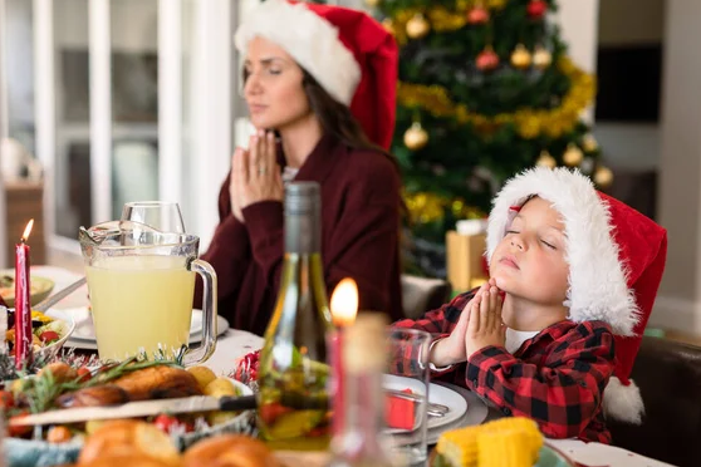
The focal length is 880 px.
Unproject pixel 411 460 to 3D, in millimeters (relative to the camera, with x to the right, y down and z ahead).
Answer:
(55, 204, 790)

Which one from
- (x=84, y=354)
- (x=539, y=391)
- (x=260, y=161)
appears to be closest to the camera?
(x=539, y=391)

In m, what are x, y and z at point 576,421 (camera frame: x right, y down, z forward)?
(0.26, 0.22, 1.02)

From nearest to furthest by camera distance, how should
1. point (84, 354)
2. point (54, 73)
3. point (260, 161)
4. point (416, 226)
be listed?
point (84, 354) → point (260, 161) → point (416, 226) → point (54, 73)

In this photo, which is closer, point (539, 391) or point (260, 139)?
point (539, 391)

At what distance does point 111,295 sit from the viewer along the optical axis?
1111mm

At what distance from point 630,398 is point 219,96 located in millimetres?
3067

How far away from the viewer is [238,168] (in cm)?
209

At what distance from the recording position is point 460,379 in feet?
4.13

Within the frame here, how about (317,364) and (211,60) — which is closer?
(317,364)

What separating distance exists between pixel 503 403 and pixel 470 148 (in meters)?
2.58

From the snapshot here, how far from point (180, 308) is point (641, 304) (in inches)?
26.0

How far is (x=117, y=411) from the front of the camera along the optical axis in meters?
0.71

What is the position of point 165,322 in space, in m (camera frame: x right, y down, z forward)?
(-0.24, 0.11, 1.13)

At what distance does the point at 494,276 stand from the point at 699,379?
0.32 meters

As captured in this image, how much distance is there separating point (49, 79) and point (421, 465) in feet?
15.5

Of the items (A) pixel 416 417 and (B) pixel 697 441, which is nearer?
(A) pixel 416 417

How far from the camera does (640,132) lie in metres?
5.81

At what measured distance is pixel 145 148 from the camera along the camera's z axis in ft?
14.5

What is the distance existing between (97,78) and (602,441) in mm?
4098

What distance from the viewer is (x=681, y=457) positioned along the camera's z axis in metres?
1.24

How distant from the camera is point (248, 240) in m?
2.09

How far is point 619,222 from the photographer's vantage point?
1.27 meters
